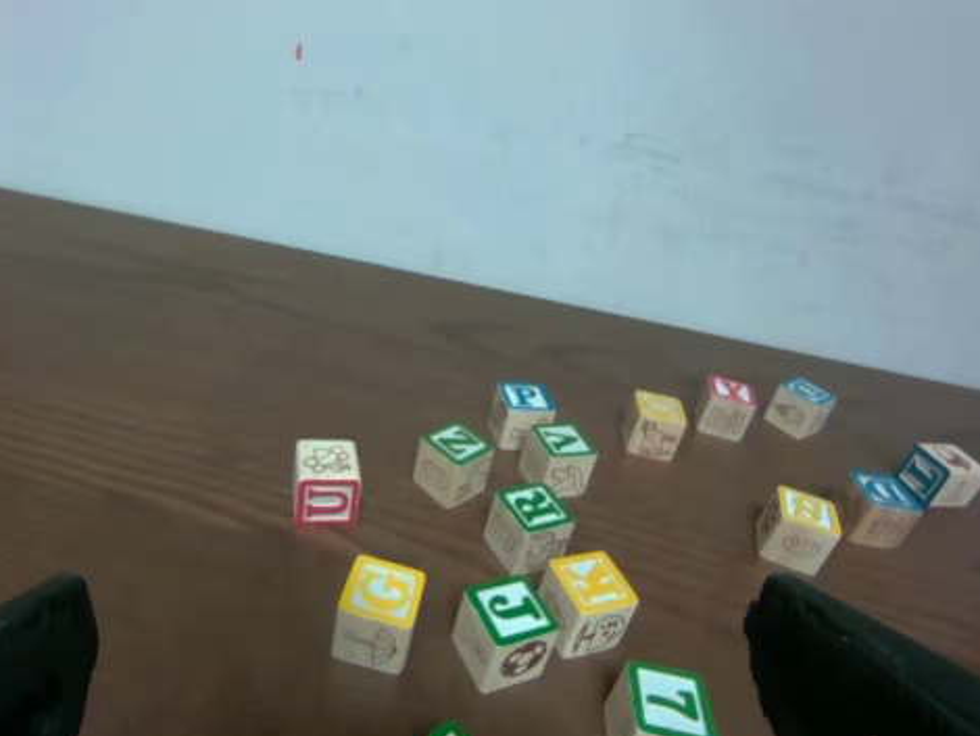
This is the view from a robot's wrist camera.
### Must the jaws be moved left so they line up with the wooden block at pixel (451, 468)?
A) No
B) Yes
A

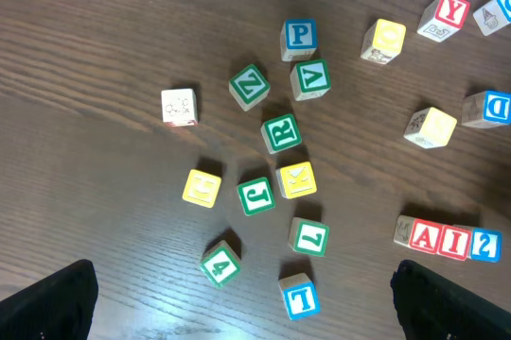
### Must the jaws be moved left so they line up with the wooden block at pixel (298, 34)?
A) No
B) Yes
A

